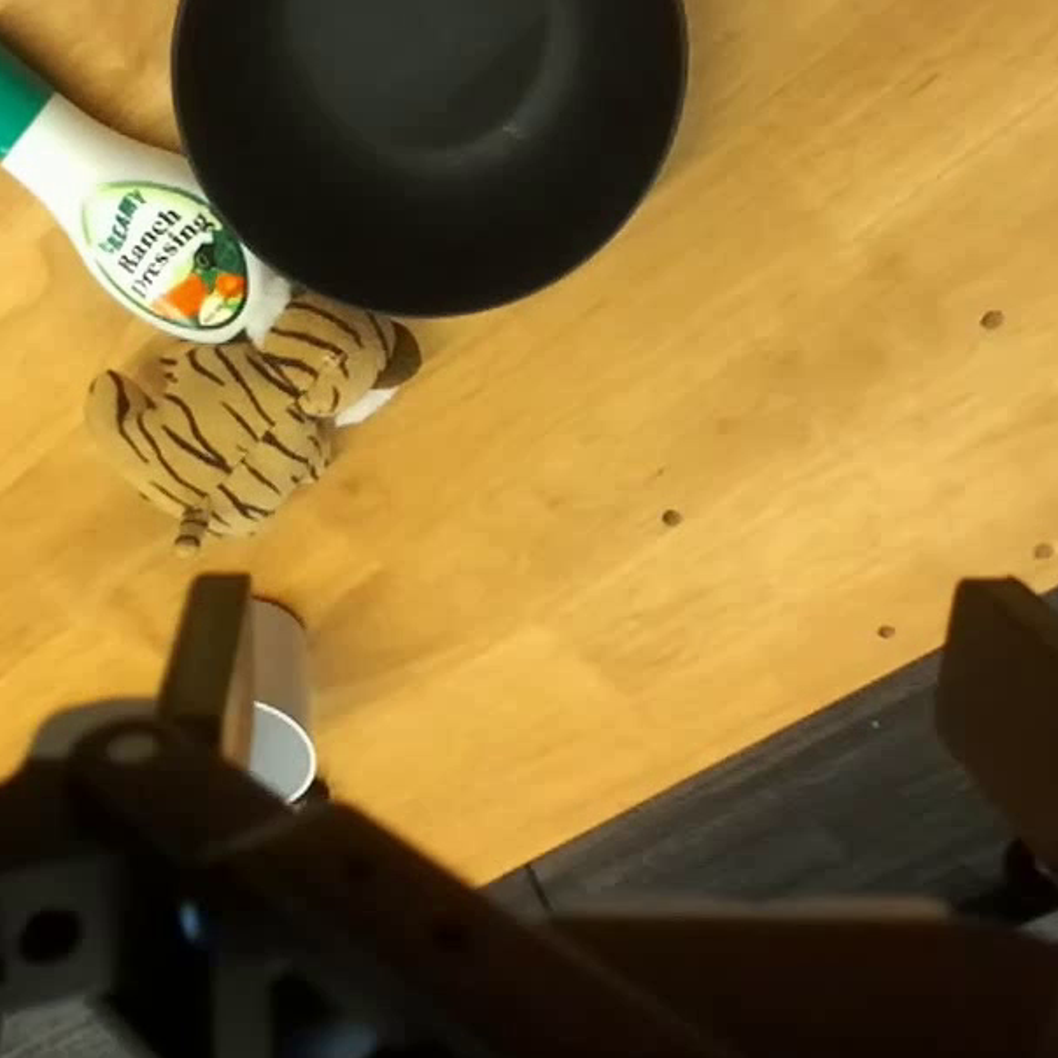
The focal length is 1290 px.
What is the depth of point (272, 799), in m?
0.107
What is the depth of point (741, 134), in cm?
49.7
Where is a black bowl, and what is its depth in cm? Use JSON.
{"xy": [428, 48], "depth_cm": 48.2}
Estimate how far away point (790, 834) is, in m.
1.856
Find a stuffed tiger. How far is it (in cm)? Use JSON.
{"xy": [219, 435], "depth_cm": 50.1}
